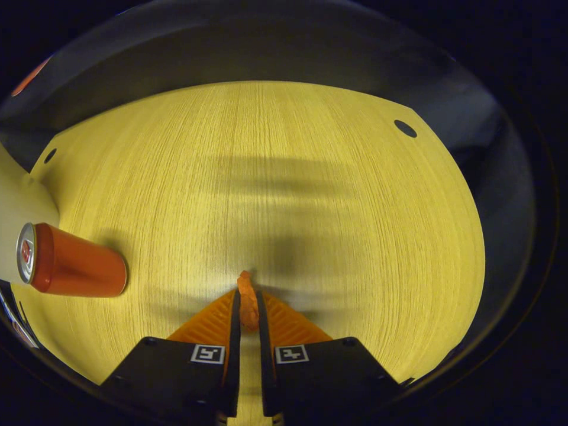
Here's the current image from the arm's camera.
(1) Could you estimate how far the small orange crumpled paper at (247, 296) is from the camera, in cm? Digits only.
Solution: 12.4
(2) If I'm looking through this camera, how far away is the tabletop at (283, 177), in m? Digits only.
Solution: 0.208
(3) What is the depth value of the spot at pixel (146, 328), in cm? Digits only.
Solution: 11.2
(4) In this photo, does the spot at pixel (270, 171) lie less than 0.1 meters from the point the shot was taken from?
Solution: no
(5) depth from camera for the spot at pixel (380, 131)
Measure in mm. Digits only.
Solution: 296
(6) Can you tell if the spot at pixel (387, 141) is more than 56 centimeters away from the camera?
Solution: no
